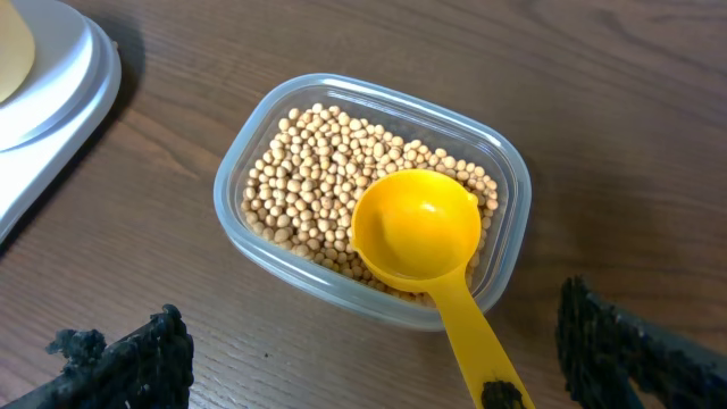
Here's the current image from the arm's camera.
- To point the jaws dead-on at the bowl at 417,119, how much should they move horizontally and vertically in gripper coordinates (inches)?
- 1.3 inches to the right, 1.0 inches up
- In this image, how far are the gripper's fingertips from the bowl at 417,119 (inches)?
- 6.1 inches
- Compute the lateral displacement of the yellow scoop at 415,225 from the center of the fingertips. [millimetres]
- 31 millimetres to the right
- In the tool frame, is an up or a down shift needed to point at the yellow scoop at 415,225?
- down
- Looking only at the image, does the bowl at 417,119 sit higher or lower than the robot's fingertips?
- higher
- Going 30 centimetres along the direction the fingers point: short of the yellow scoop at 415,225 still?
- no
